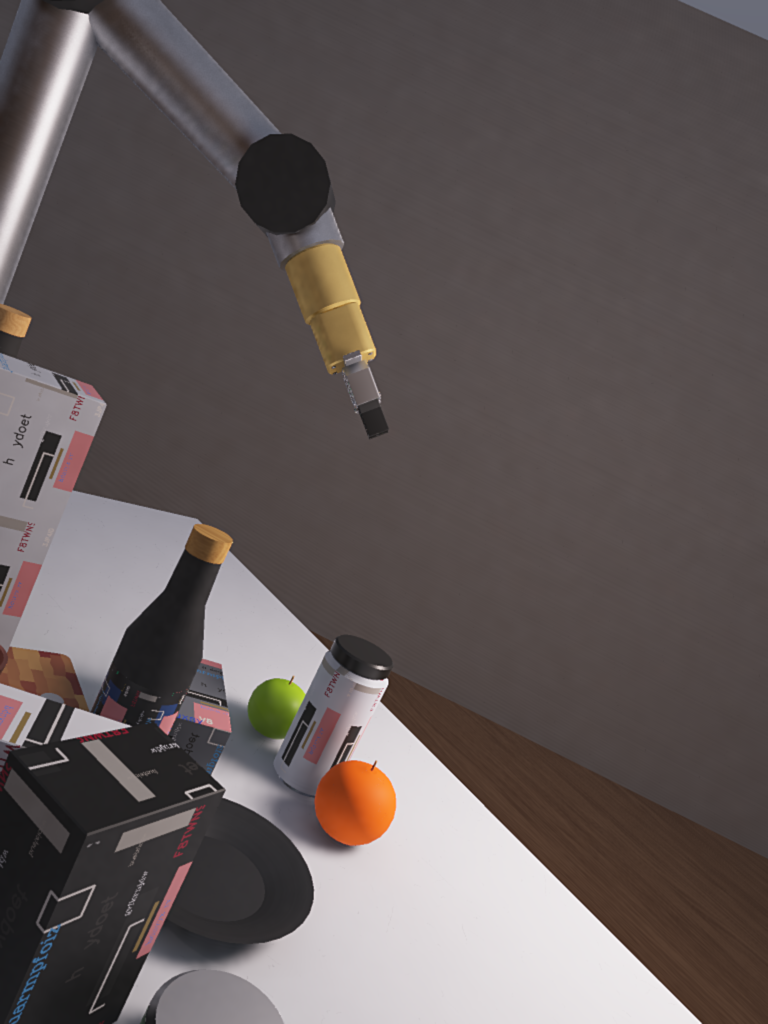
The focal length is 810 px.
Seen from the camera, which is farther off, the box at pixel (92, 867) or the jar at pixel (333, 712)?
the jar
Seen from the camera, which is farther off, pixel (368, 636) or pixel (145, 679)?
pixel (368, 636)
Seen from the camera, which is farther off, pixel (567, 861) or pixel (520, 409)?
pixel (520, 409)
How far is the box at pixel (92, 867) located from the jar at pixel (333, 712)?
0.4 m
Please report the distance between the lens and pixel (675, 187).
2.7 m
Pixel (110, 234) — depth?
3.0 m
